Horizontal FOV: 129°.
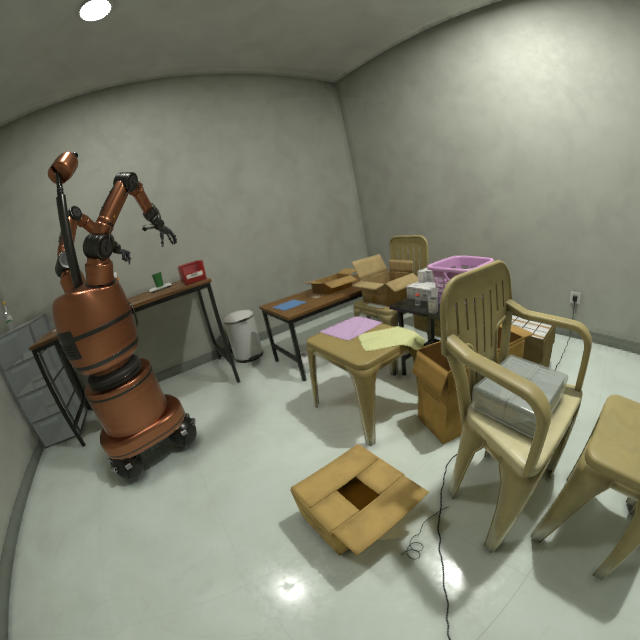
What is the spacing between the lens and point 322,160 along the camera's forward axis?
8.458 ft

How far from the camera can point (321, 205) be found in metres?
2.680

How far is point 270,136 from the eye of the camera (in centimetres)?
222.9

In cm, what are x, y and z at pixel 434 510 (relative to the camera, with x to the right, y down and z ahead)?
(39.9, 66.3, 77.8)

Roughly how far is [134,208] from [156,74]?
1.224 meters

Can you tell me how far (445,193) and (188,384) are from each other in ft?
8.480

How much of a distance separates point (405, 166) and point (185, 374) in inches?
105.16

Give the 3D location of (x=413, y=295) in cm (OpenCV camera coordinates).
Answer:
(51.8, -13.6, 151.3)

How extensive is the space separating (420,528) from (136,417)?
123.9 centimetres

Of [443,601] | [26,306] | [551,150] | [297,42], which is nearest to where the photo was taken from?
[443,601]

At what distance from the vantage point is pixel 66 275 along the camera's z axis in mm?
959

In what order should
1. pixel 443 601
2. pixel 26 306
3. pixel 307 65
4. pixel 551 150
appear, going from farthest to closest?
1. pixel 307 65
2. pixel 26 306
3. pixel 551 150
4. pixel 443 601

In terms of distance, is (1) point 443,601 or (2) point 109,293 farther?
(2) point 109,293

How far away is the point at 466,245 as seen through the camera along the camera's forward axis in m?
2.079

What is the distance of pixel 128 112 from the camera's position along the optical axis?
1487 millimetres

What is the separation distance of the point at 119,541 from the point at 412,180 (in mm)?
3163

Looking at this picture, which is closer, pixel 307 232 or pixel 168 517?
pixel 168 517

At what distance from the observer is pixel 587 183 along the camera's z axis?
1.077 metres

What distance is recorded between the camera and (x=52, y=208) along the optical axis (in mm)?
1349

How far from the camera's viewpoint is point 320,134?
249.9cm

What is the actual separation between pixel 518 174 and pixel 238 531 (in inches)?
101.22

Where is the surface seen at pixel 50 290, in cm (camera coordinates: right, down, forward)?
(-206.1, -22.6, 146.8)

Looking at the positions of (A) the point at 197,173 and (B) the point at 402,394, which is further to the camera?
(A) the point at 197,173
